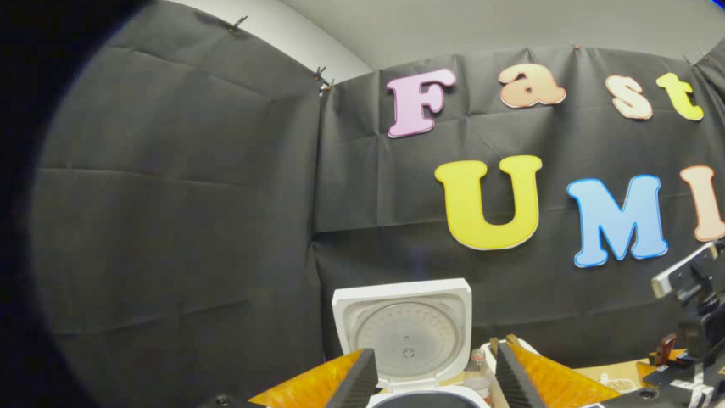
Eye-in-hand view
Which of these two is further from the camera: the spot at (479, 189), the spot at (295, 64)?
The spot at (295, 64).

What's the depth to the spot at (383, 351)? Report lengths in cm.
The depth is 45.9 centimeters.

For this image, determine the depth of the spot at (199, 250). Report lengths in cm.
About 72.3 centimeters from the camera.

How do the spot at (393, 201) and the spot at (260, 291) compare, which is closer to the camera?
The spot at (260, 291) is nearer.

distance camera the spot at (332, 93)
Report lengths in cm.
Its depth is about 131.4 centimeters.

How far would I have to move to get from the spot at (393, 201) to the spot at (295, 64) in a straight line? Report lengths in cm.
96.2 centimeters

